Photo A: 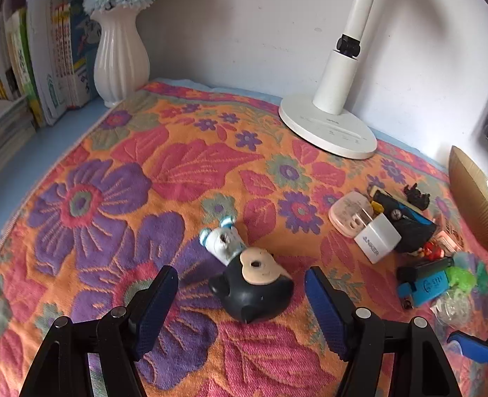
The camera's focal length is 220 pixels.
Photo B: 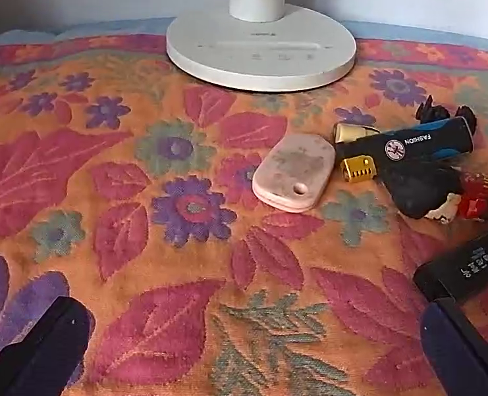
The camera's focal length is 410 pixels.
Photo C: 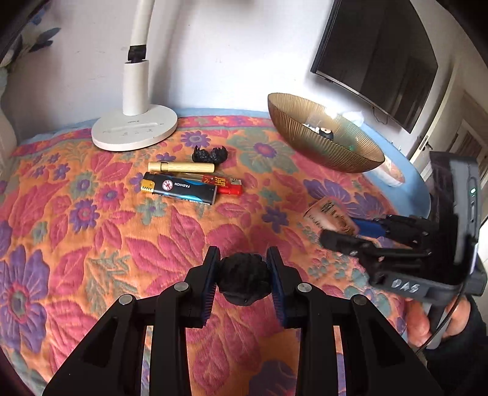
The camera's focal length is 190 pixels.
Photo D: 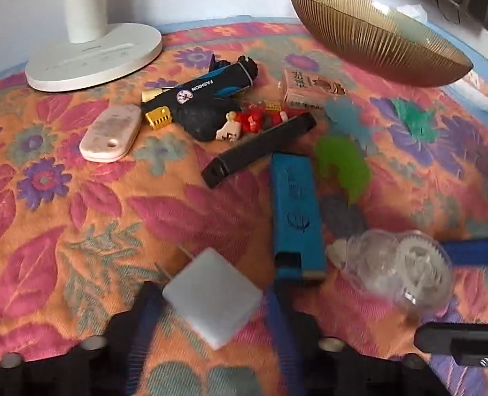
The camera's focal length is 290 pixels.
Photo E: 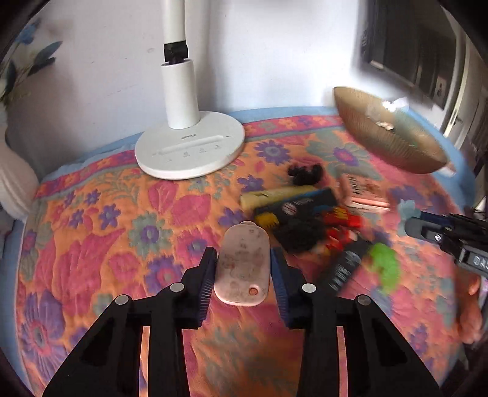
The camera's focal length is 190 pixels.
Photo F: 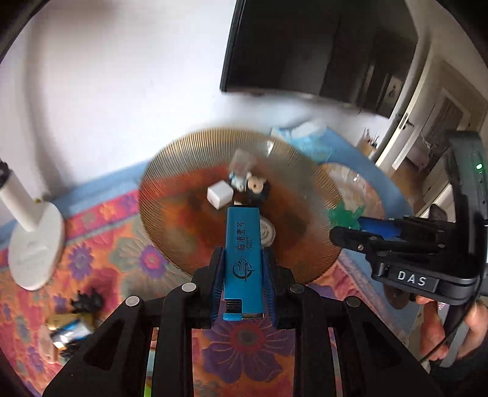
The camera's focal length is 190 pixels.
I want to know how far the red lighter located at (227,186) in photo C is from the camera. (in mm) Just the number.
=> 210
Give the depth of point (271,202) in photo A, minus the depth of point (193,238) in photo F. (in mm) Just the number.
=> -62
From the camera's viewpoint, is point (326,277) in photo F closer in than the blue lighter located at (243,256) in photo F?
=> no
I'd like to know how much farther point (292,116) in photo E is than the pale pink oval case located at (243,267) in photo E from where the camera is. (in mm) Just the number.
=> 198
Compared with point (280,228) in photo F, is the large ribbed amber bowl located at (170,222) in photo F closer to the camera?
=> yes
